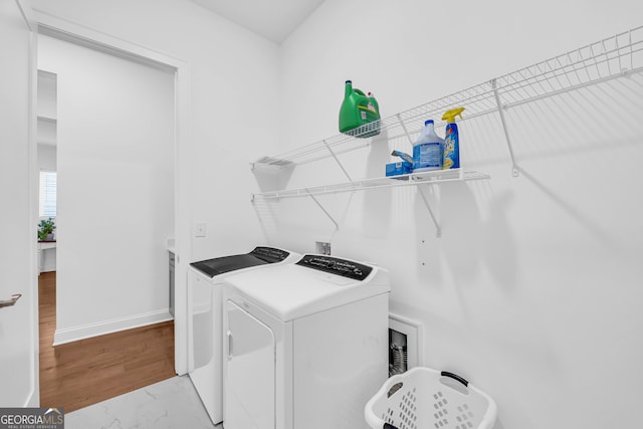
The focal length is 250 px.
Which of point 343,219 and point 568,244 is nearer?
point 568,244

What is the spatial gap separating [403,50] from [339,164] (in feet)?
2.51

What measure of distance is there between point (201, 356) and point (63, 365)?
59.1 inches

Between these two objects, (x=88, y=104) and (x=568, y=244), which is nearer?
(x=568, y=244)

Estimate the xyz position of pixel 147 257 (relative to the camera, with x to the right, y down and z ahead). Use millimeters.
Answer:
(-2128, 527, 3113)

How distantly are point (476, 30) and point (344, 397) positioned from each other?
5.90 feet

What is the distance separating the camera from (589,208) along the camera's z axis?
90 centimetres

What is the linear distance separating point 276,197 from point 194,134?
84 cm

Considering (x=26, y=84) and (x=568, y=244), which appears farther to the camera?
(x=26, y=84)

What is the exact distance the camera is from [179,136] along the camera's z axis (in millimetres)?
2012

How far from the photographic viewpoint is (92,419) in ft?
5.36

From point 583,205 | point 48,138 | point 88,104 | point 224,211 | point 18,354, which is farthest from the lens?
point 48,138

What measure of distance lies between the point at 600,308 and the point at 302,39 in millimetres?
2577

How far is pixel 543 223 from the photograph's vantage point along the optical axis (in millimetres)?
992

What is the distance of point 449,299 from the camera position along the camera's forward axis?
1263mm

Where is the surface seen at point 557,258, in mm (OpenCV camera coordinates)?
(889, 167, 962)

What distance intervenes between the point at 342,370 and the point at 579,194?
118 centimetres

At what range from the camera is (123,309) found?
2939 millimetres

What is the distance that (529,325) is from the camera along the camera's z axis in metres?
1.02

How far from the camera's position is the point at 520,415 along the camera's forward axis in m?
1.05

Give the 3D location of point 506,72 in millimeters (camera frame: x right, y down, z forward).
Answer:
(785, -600, 1080)

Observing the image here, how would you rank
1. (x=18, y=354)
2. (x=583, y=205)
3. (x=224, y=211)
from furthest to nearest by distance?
1. (x=224, y=211)
2. (x=18, y=354)
3. (x=583, y=205)

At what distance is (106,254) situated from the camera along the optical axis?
287cm
